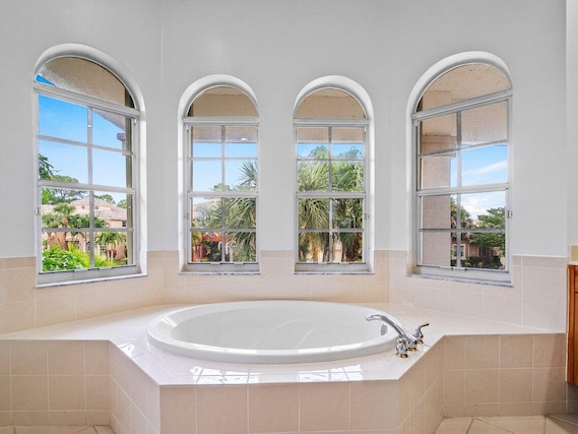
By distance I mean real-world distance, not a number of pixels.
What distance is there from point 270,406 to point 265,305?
45.4 inches

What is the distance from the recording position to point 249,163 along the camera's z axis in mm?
2830

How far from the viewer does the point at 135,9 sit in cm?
254

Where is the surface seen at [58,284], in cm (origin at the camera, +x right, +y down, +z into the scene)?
(-143, 41, 218)

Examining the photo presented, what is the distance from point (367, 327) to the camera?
220 centimetres

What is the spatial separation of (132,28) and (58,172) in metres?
1.15

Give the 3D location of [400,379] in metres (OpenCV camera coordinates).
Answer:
(0.44, 0.64, 1.39)

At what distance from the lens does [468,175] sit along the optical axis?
246 cm

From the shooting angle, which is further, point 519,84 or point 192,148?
point 192,148

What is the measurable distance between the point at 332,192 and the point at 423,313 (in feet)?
3.62

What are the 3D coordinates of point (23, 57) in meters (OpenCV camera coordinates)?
(-1.54, -0.93, 2.05)

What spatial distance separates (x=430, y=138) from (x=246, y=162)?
1423 millimetres

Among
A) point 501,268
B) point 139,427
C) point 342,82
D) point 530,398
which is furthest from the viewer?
point 342,82

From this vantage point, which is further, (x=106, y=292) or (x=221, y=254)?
(x=221, y=254)

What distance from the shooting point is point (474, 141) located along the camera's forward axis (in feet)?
8.02

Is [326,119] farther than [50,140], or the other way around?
[326,119]

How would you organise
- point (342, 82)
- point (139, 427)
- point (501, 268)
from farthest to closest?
point (342, 82), point (501, 268), point (139, 427)

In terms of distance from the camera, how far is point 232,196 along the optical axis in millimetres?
2814

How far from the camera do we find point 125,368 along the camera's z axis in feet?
5.47

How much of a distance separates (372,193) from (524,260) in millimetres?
1089

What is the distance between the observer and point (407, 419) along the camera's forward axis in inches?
58.0

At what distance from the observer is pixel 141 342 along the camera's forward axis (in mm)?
1808

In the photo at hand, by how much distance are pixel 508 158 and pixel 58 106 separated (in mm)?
2940
